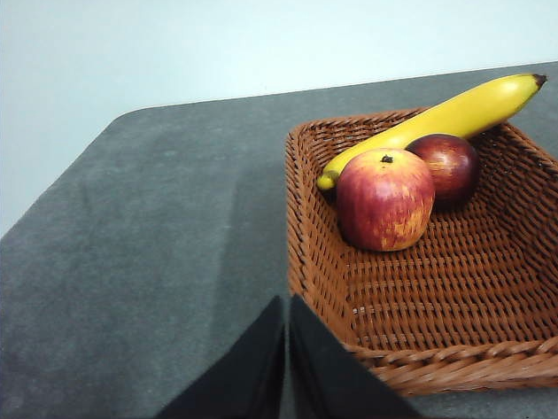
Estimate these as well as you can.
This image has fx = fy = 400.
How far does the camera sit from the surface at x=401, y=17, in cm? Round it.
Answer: 64 centimeters
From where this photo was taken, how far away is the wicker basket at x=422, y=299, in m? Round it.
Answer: 0.26 meters
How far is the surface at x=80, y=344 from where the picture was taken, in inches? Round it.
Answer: 11 inches
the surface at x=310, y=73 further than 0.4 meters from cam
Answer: yes
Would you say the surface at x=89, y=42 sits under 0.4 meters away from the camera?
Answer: no
